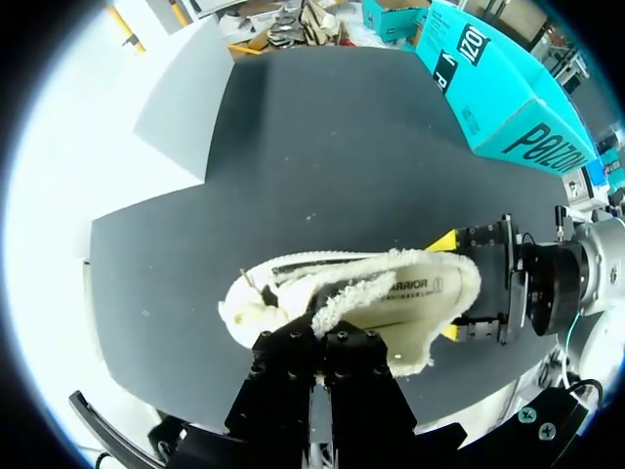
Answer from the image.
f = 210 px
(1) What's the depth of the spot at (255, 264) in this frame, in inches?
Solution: ~9 in.
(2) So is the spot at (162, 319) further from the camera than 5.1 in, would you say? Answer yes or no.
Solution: Yes.
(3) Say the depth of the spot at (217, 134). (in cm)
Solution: ~26 cm.
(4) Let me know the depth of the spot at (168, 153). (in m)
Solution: ~0.16 m.
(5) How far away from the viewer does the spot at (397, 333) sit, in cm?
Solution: ~15 cm.
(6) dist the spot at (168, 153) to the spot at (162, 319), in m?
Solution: ~0.23 m.
